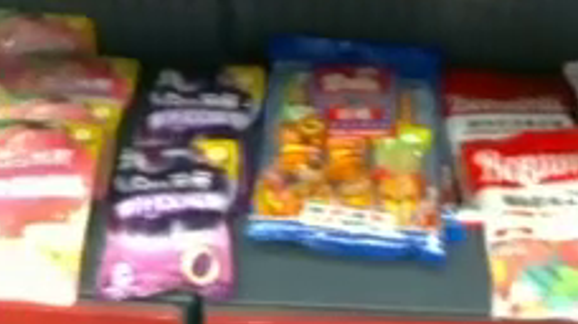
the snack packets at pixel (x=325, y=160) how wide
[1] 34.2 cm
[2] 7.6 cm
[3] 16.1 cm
[3] 16.1 cm
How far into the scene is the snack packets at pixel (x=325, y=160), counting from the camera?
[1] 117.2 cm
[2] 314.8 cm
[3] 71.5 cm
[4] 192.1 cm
[3] 71.5 cm
